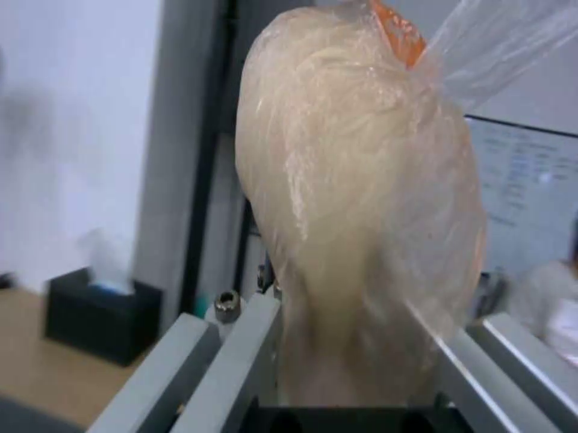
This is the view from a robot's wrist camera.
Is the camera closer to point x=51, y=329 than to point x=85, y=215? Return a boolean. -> true
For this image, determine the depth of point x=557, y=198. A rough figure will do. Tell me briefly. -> 2388 millimeters from the camera.
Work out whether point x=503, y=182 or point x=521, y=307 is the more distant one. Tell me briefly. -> Point x=503, y=182 is deeper.
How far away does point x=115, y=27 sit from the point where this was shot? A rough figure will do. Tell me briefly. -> 669 millimeters.
